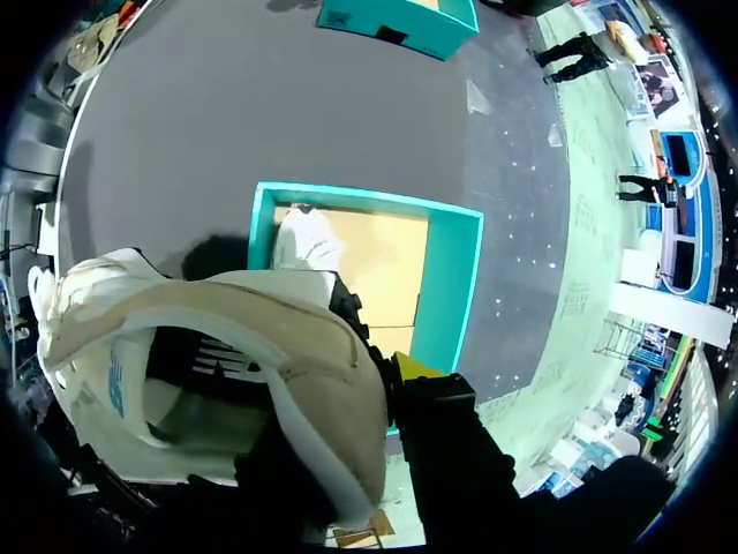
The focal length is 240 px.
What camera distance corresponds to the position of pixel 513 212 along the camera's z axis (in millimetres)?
524

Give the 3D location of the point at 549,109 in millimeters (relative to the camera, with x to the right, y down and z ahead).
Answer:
(593, -532, 538)

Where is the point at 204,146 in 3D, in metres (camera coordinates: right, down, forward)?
(-0.287, -0.203, 0.303)

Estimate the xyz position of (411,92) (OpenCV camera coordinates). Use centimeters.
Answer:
(7.4, -35.0, 40.1)

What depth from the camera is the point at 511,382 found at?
64.9 cm

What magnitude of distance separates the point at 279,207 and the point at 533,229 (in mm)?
612

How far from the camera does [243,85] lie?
0.993ft

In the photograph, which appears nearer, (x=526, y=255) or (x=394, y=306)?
(x=394, y=306)

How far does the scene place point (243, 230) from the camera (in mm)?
352

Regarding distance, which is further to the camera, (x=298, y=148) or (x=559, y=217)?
(x=559, y=217)

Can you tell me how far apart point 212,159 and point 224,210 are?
0.093 m

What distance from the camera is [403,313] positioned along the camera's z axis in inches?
17.93

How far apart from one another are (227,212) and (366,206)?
226 mm

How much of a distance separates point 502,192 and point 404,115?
11.28 inches

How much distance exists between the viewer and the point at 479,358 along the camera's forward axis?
0.567m

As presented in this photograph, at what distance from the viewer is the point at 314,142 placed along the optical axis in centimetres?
36.6

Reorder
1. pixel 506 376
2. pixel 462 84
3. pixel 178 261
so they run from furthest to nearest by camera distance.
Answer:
pixel 506 376 → pixel 462 84 → pixel 178 261

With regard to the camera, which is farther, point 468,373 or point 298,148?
point 468,373

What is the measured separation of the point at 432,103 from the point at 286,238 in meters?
0.400

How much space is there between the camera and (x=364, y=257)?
416 millimetres

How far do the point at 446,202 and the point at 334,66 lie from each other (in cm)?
35.3

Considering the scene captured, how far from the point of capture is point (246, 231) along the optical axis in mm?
354

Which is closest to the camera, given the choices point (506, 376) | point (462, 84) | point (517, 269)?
point (462, 84)
